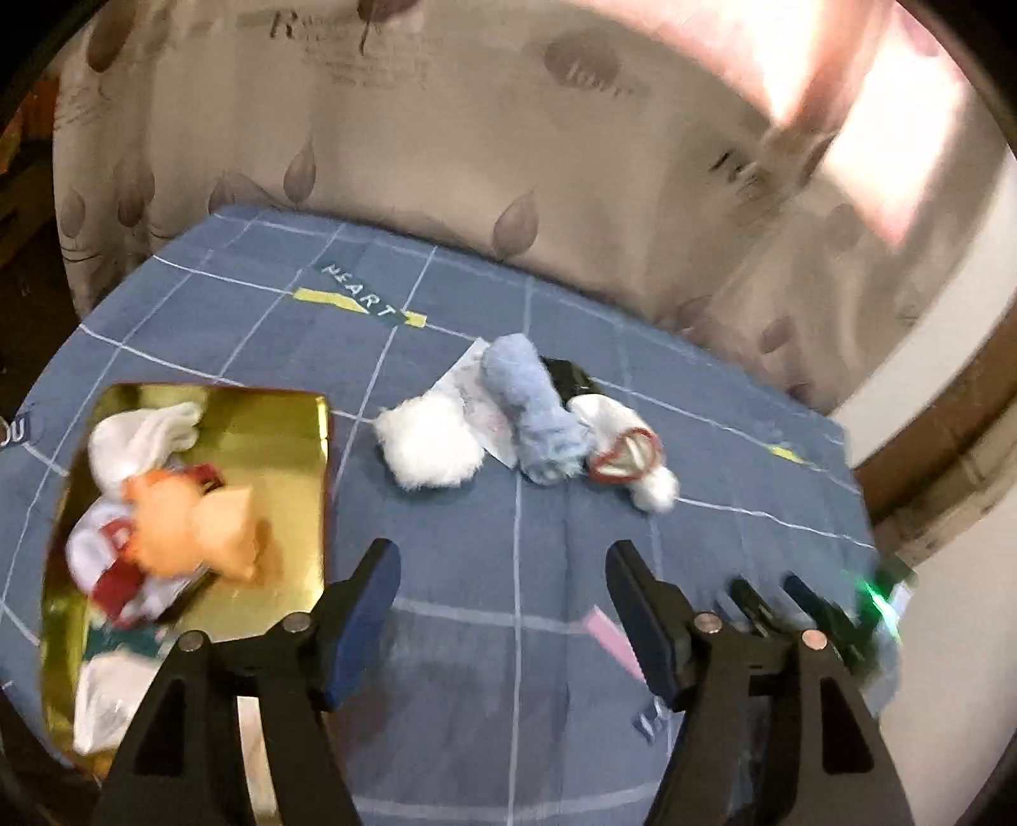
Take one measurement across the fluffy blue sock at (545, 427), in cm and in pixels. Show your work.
Real size ≈ 11.5 cm
Edges: (506, 336), (567, 477)
Apparent size = √((567 - 506)² + (477 - 336)²) = 154 px
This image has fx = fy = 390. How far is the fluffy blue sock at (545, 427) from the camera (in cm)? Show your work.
Depth = focal length · real size / apparent size = 390 · 11.5 / 154 = 29.1 cm
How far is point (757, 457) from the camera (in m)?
0.43
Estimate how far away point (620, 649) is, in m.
0.23
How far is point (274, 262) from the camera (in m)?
0.34
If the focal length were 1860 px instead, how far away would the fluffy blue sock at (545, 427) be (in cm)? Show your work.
Depth = focal length · real size / apparent size = 1860 · 11.5 / 154 = 138.9 cm
